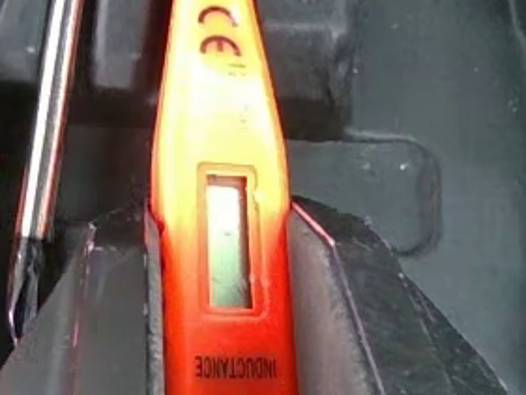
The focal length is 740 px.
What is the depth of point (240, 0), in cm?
10.3
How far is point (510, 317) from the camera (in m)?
0.113
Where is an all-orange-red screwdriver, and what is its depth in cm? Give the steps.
Location: (212, 203)
Edge pixels: (152, 201), (288, 197)
Size in pixels = √((288 − 152)² + (201 − 197)²) = 136 px
Actual size ≈ 1.7 cm
Depth = focal length × actual size ÷ size in pixels = 740 × 1.7 ÷ 136 = 9.2 cm
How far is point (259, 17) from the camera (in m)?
0.106
